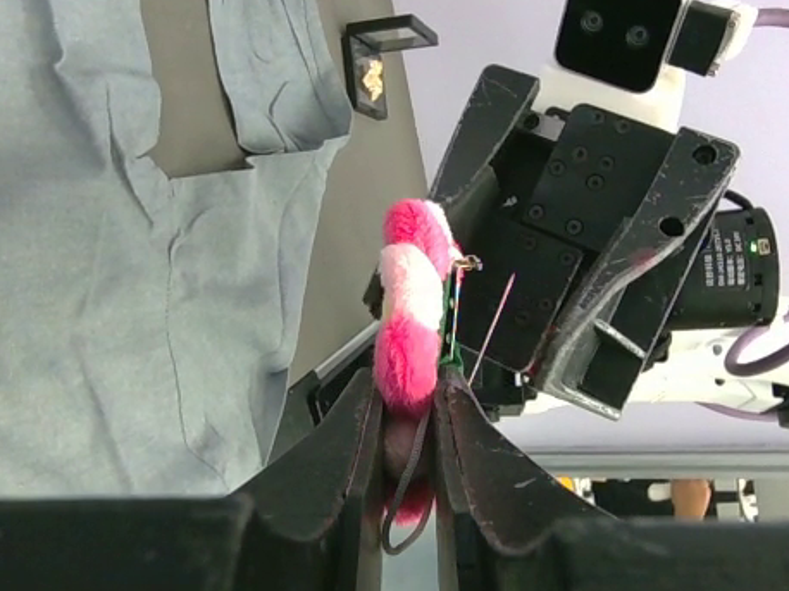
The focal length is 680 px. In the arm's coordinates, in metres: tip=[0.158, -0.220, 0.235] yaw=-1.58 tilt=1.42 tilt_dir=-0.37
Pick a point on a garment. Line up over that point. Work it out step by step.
Garment: at (73, 319)
Where the gripper would land: left of the picture
Offset right in the picture ≈ 0.084 m
Offset up in the picture ≈ 0.062 m
Picture right, in the arm's axes = (cos(yaw), sin(yaw)) = (cos(-1.58), sin(-1.58)) = (-0.009, -1.000)
Picture up, in the arm's axes = (-sin(yaw), cos(yaw)) = (1.000, -0.009)
Move = offset right × picture right + offset up × picture up = 0.084 × (-0.009, -1.000) + 0.062 × (1.000, -0.009) = (0.061, -0.085) m
New position = tip + move = (0.158, -0.220) + (0.061, -0.085) = (0.219, -0.305) m
Distance to move = √(0.061² + (-0.085)²) = 0.105 m
Lined up to begin with (within 0.02 m)? 0.105 ≥ 0.02, so no
